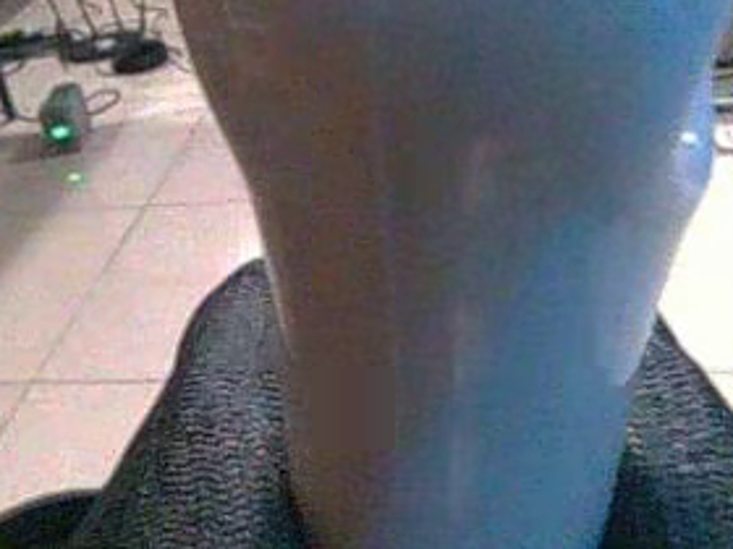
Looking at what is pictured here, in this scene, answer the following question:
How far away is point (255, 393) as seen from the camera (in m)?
0.069

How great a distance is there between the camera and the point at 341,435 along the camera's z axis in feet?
0.195

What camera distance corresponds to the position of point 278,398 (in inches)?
2.65

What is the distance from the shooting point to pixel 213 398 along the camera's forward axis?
70 millimetres

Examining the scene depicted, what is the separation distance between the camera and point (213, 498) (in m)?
0.064

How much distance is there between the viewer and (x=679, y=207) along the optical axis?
5.9cm

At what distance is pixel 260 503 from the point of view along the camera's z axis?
6.4 centimetres

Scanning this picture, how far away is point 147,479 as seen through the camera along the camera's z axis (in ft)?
0.219
